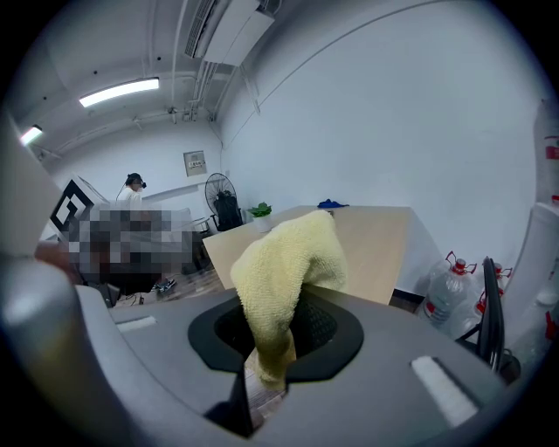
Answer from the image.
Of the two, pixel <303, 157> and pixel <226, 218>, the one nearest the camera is pixel <303, 157>.
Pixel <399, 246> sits 0.33m from the camera.
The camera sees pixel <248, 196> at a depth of 2.35m.
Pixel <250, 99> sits 1.49m from the camera.
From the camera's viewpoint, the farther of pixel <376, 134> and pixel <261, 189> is pixel <261, 189>.
